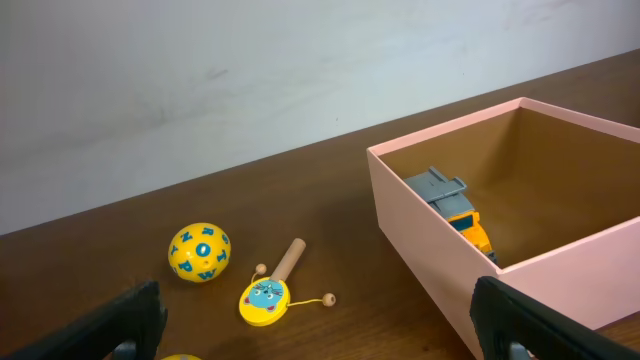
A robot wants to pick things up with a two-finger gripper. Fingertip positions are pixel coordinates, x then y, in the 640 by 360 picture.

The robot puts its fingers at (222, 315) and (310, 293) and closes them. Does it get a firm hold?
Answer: Yes

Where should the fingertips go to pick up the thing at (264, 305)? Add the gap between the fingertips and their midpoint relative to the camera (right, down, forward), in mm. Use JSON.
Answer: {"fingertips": [[231, 298], [308, 301]], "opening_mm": 84, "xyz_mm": [-52, 116, 318]}

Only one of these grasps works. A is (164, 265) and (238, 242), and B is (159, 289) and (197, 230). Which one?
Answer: A

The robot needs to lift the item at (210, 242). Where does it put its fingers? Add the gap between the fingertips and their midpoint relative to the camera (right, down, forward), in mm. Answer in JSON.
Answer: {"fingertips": [[163, 263], [240, 246]], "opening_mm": 87, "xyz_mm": [-129, 80, 348]}

